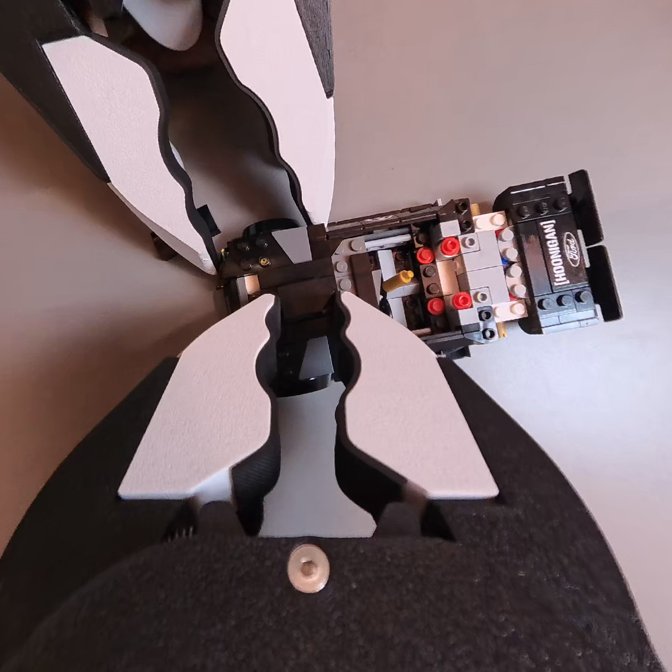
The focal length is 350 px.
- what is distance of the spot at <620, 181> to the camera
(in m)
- ~0.186 m
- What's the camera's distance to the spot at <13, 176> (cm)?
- ~16.8 cm
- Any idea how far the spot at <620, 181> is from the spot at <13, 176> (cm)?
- ~31.1 cm
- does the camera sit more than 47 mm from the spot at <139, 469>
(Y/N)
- Y
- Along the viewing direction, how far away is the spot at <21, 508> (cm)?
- ~16.7 cm
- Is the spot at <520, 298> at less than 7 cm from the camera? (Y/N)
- N
